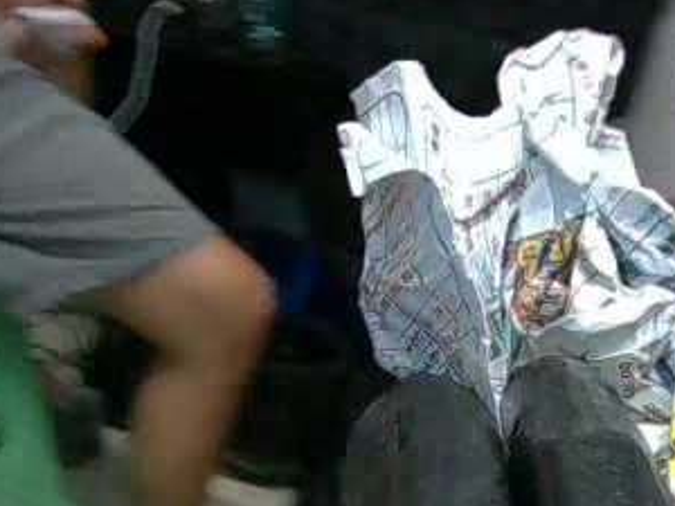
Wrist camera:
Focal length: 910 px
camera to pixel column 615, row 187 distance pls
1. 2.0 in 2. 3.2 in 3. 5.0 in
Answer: 3. 5.0 in
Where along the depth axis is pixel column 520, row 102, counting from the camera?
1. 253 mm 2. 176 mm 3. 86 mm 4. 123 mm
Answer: 4. 123 mm
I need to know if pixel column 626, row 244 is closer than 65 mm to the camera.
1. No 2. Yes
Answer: 1. No
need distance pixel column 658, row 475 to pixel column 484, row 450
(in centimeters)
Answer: 1.4 cm
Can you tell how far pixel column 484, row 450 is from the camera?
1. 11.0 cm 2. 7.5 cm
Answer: 2. 7.5 cm
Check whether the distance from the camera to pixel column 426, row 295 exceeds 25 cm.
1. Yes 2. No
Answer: 2. No
